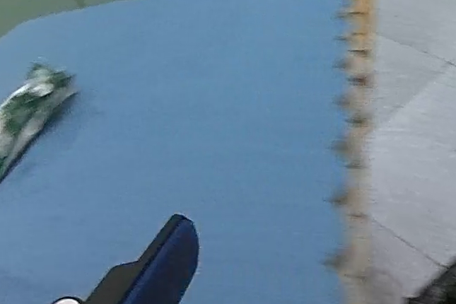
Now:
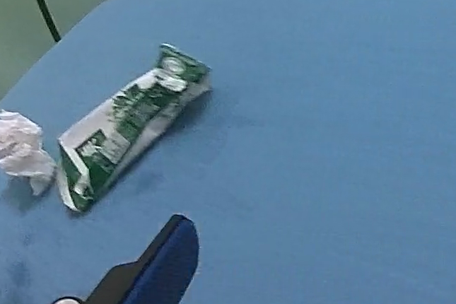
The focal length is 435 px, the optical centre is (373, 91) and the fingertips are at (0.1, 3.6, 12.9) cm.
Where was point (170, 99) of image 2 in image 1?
[40, 102]
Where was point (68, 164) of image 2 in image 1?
out of view
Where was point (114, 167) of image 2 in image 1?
[3, 161]
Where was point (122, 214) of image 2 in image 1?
[10, 198]
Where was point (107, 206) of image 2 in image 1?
out of view
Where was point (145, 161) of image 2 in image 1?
[26, 154]
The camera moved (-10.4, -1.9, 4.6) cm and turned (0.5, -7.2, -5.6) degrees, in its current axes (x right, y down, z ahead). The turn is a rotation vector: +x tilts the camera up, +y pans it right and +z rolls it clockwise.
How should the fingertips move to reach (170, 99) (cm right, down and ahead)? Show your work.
Match in image 1: (40, 102)
Lens distortion: too large to triangulate
Estimated depth ≈ 27.6 cm
Right of the camera ≈ -13.9 cm
Down from the camera ≈ 0.6 cm
From the fingertips = (right, down, depth) − fingertips = (-13.9, 0.6, 27.6) − (0.1, 3.6, 12.9) = (-14.0, -3.0, 14.7) cm
Between the fingers? no
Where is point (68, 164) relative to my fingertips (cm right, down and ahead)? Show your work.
Match in image 1: out of view, so can't triangulate
Estimated depth ≈ 24.2 cm
Right of the camera ≈ -20.9 cm
Down from the camera ≈ 5.0 cm
From the fingertips = (right, down, depth) − fingertips = (-20.9, 5.0, 24.2) − (0.1, 3.6, 12.9) = (-21.0, 1.4, 11.3) cm
Between the fingers? no
